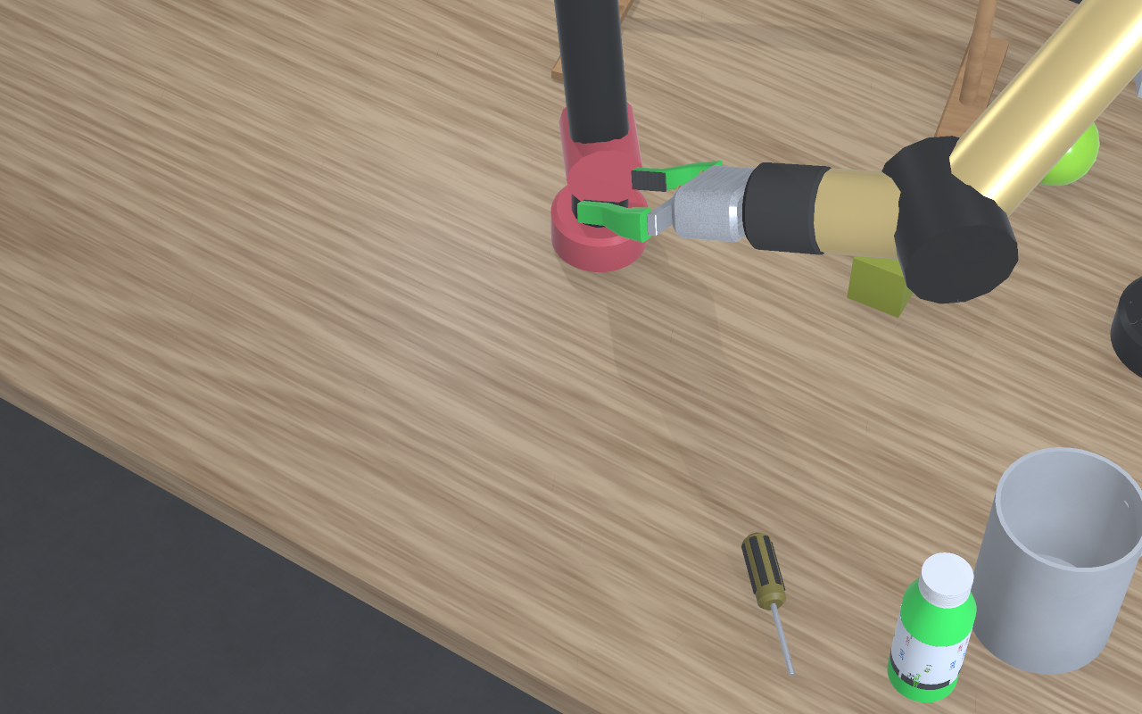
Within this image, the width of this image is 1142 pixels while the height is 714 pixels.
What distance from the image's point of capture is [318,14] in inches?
65.45

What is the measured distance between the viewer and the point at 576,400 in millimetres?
1408

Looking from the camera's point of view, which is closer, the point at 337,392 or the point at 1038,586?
the point at 1038,586

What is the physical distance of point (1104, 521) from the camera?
4.161 feet

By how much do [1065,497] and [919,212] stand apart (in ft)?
0.812

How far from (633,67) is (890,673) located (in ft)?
1.888

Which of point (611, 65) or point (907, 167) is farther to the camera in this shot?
point (611, 65)

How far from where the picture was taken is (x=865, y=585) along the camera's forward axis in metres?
1.311

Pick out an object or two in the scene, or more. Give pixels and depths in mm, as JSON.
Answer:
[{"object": "bottle", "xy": [933, 629], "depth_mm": 1198}]

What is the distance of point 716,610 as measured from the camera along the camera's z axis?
1299 mm

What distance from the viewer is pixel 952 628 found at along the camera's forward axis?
1.198 metres

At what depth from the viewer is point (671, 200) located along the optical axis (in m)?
1.210

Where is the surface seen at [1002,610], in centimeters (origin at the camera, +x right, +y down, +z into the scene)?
(26.1, 15.3, 124.4)

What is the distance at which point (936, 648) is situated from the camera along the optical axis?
1.209 metres

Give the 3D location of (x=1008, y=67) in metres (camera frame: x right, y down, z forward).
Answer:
(0.346, -0.229, 1.626)

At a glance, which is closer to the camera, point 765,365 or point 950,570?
point 950,570

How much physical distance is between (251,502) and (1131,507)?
559 millimetres

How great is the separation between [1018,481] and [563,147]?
39.7cm
